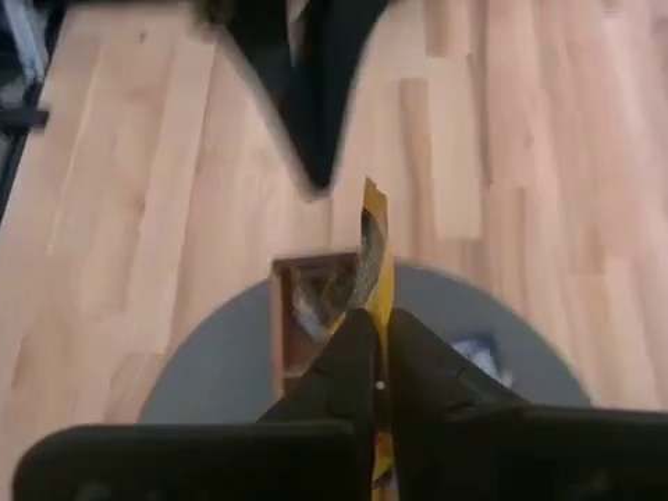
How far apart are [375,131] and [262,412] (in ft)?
0.912

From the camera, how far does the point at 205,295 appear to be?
399mm

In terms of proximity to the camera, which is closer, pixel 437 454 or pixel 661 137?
pixel 437 454

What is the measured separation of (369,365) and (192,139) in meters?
0.432

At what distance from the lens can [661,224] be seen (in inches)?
15.18

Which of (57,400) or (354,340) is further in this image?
(57,400)

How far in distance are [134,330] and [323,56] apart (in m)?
0.329

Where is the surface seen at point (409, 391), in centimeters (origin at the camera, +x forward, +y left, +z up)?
(7.3, -1.2, -2.3)

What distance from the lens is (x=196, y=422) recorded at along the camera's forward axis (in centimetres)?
36.1

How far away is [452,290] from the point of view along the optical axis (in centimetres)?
38.0

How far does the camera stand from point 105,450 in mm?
34

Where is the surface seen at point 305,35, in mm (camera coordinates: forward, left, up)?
(153, 10, 73)

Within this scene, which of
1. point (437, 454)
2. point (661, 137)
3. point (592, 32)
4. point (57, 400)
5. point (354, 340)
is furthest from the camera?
point (592, 32)

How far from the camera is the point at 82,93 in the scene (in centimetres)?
49.4

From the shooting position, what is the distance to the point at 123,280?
411 millimetres

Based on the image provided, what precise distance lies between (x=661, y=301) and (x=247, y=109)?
1.360 feet

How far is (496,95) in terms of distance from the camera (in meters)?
0.445
